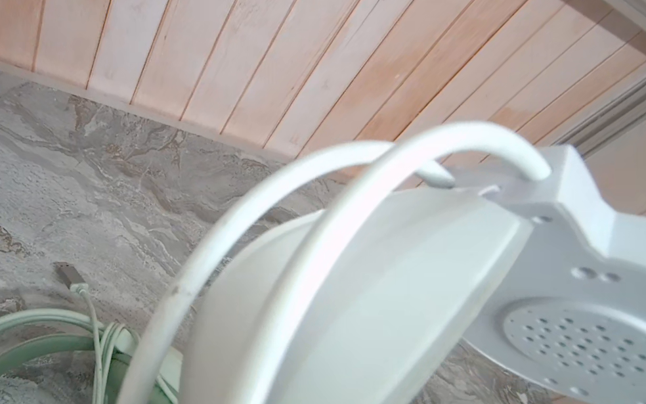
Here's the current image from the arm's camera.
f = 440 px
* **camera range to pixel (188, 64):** 59.2 centimeters
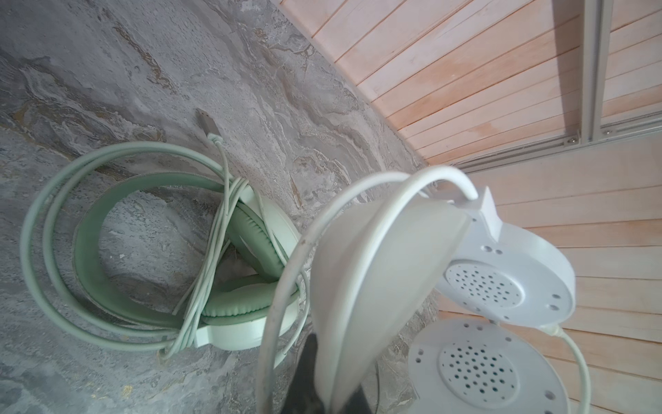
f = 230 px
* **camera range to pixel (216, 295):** 21.8 centimeters
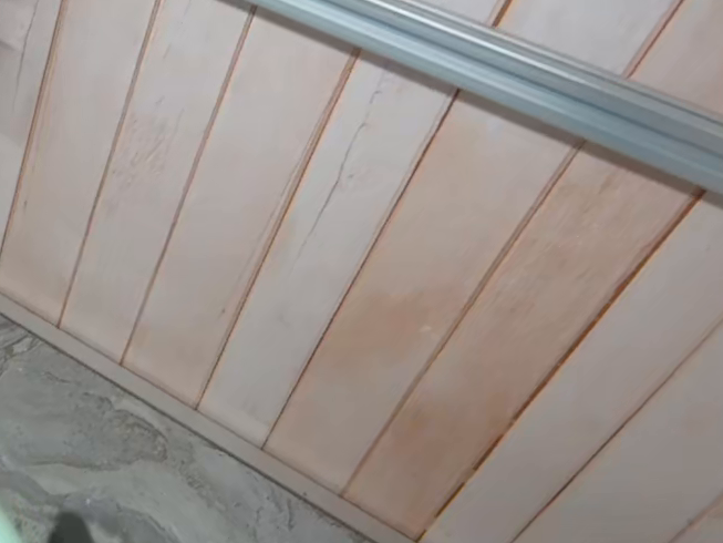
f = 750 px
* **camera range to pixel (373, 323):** 65.1 centimeters
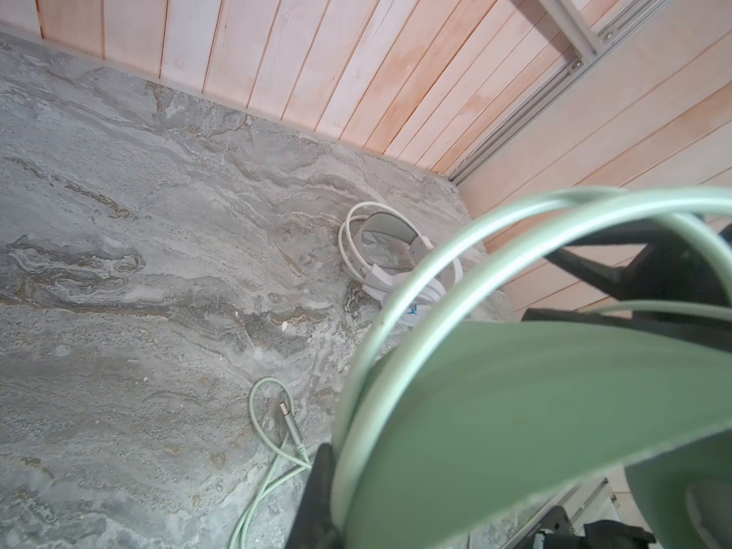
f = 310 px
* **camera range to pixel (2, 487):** 19.9 centimeters
